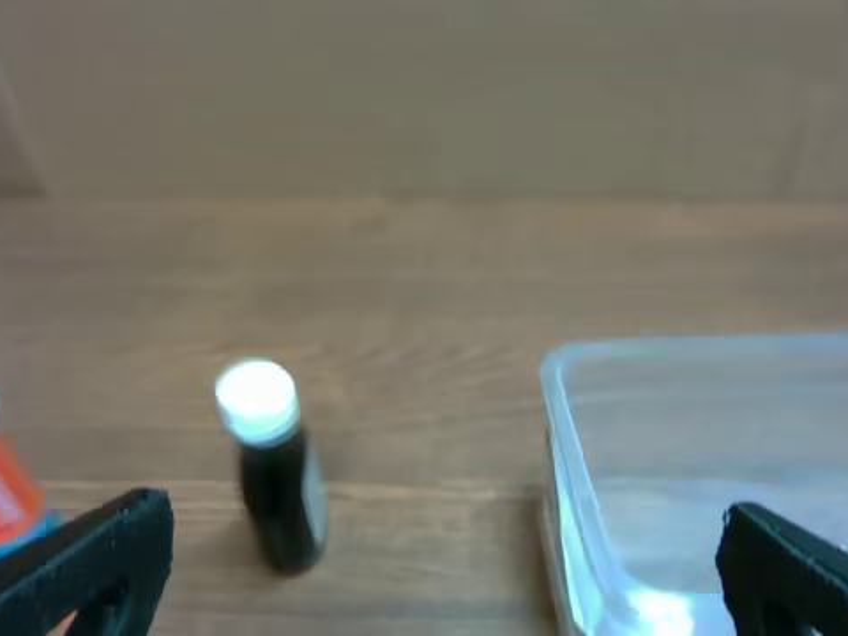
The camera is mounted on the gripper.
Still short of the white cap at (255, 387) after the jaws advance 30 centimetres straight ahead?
no

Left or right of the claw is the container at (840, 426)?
right

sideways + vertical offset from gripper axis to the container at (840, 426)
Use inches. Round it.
9 inches to the right, then 5 inches down

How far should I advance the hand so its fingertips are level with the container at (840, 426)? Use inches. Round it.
8 inches

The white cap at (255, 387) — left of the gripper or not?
yes

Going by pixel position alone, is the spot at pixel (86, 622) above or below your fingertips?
below

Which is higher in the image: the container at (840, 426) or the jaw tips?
the container at (840, 426)

